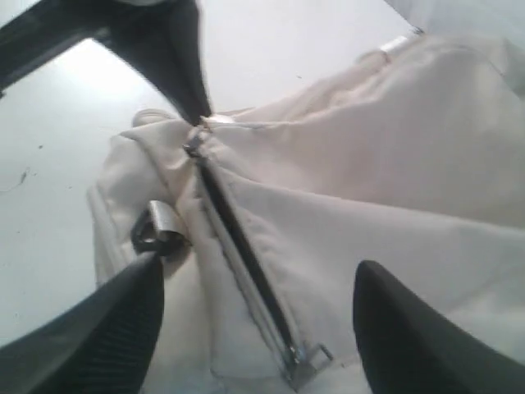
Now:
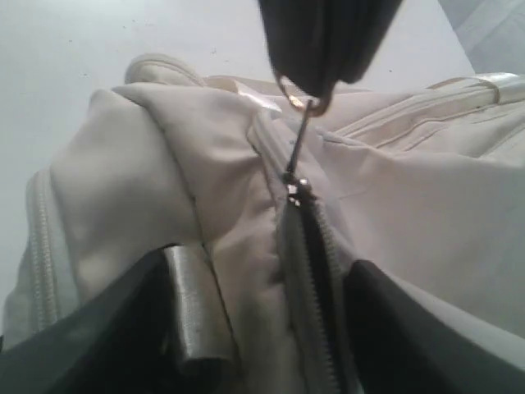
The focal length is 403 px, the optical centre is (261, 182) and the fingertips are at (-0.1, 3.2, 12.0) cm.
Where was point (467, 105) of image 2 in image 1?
[366, 72]
